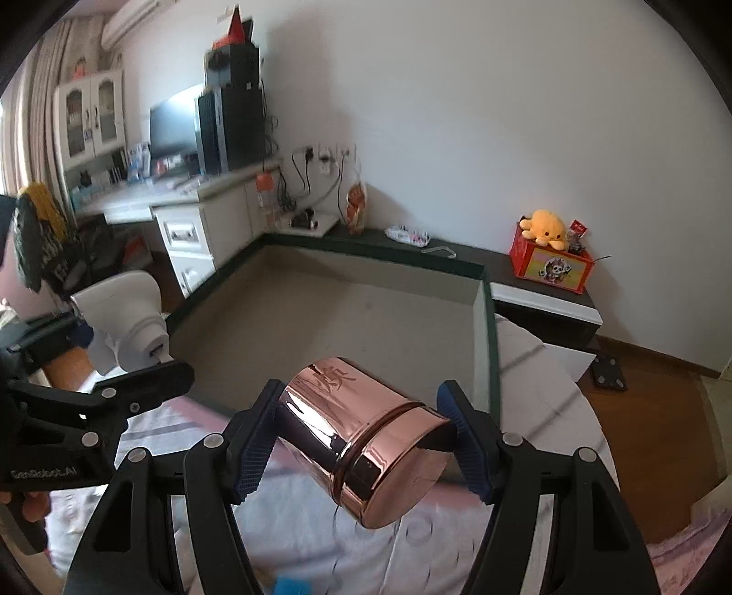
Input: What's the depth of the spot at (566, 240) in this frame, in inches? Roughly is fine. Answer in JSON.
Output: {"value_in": 33}
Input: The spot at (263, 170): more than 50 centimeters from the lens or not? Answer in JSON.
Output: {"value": true}
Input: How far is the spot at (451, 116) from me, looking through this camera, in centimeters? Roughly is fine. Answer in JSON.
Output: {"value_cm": 84}
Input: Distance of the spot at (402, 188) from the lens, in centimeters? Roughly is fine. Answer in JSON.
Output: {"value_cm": 109}
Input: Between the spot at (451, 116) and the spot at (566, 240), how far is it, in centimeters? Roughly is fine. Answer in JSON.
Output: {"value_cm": 65}
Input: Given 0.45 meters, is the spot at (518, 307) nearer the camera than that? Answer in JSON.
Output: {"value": false}
